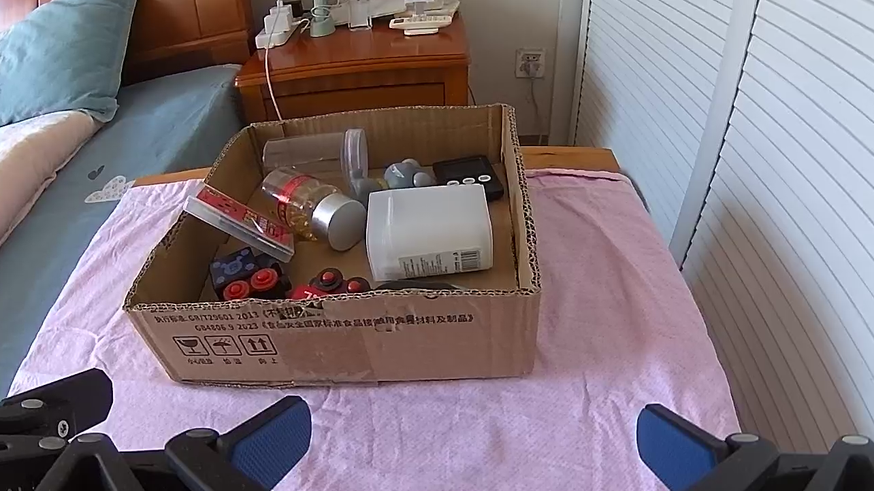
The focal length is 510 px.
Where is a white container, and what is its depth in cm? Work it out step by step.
Pixel: (433, 230)
Endpoints: (365, 237), (491, 225)
Span in the image = sqrt((491 - 365)**2 + (237 - 225)**2) = 127 px
Real span ~ 8.4 cm
Distance from the camera = focal length * real span / span in the image = 510 * 8.4 / 127 = 33.7 cm
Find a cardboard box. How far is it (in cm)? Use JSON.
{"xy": [479, 331], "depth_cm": 27.7}
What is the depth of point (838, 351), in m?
0.40
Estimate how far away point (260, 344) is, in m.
0.28
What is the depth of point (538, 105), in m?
1.43
